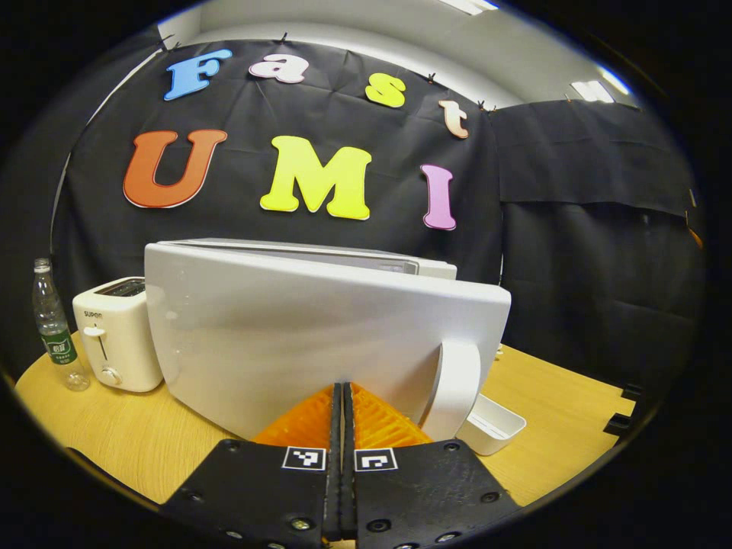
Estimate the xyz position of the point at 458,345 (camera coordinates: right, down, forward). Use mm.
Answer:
(55, 47, 130)

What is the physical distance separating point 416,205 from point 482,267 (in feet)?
1.462

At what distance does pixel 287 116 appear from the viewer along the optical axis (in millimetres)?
605

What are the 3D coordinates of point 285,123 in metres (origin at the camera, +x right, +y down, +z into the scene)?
(-0.247, -0.549, 0.607)

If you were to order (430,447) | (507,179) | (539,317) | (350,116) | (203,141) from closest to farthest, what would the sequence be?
(430,447) < (203,141) < (350,116) < (539,317) < (507,179)

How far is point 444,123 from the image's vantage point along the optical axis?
2.901 ft

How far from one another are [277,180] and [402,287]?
25.38 inches

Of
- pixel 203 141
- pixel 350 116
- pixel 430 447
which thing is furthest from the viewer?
pixel 350 116

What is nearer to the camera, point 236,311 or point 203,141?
point 236,311

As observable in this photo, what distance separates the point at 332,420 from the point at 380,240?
0.726m

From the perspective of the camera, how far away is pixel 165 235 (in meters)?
0.481

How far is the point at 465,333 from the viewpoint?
131mm

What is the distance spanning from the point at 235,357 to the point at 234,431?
5.09 inches

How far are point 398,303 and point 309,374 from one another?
0.080m

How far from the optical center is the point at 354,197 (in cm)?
73.6

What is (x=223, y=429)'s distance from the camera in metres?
0.198

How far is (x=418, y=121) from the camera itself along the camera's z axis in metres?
0.828

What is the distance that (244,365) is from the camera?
0.155m

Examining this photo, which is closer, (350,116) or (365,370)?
(365,370)

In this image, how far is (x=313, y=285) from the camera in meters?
0.138

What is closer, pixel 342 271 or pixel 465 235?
pixel 342 271

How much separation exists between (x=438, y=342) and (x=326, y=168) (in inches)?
28.07

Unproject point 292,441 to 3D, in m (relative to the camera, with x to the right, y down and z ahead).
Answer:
(-0.030, 0.080, 0.077)
